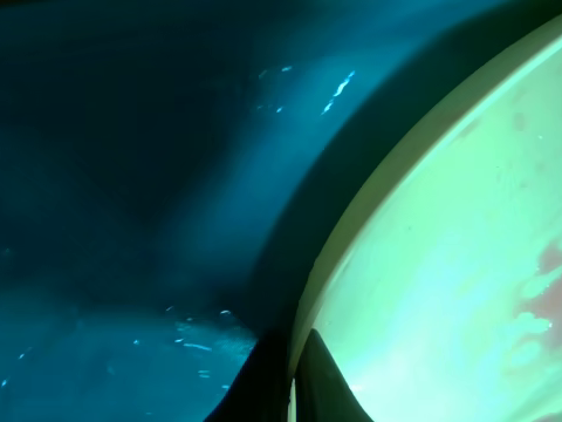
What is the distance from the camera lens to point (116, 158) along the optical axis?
0.229 feet

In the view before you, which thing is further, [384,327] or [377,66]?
[384,327]

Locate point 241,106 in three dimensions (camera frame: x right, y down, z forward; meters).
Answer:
(-0.007, -0.019, 0.070)

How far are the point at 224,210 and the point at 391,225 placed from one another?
3.8cm

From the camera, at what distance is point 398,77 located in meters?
0.070

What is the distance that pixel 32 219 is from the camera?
0.072 meters

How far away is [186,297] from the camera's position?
88mm

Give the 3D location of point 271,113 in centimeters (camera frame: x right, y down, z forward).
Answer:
(-0.2, -1.8, 7.1)

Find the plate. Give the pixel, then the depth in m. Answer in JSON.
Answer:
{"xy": [474, 223], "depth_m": 0.091}

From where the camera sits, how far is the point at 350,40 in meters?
0.066

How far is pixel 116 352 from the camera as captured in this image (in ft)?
0.303

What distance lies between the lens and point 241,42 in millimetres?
64

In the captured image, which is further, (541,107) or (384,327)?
(384,327)

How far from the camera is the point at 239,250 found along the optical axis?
84 mm

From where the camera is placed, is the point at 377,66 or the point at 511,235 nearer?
the point at 377,66

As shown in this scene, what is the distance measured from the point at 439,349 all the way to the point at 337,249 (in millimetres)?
56

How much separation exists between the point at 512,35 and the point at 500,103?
0.013 meters

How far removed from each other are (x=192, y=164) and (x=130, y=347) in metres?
0.050
